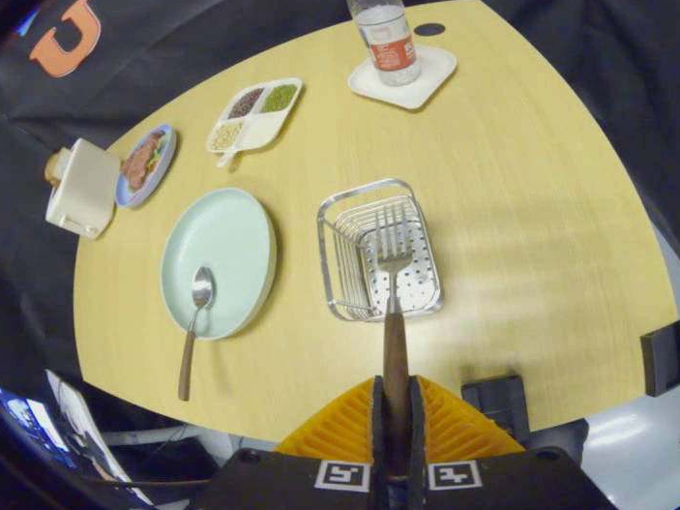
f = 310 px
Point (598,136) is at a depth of 9 in.
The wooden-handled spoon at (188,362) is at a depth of 12 in.
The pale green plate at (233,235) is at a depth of 15 in.
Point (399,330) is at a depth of 6 in.
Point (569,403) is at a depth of 7 in.
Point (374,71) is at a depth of 15 in.
